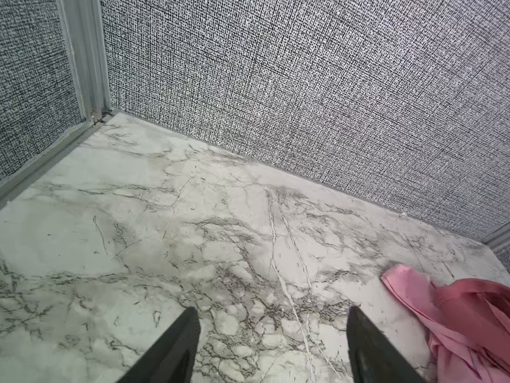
> Report the depth value at the brighter pink garment seen at 464,366. Use a full sentence.
The distance between the lens and the brighter pink garment seen at 464,366 is 322 mm.
> I need to point straight at the brighter pink garment seen at 464,366. How much left/right, how much up/down? Use a full sentence.
To center the brighter pink garment seen at 464,366 on the tool axis, the gripper moves 295 mm right and 270 mm down.
> Find: distance between gripper tips and the cloth seen at 494,339. Use a full sentence.
From the end effector fingertips to the cloth seen at 494,339 it is 425 mm.
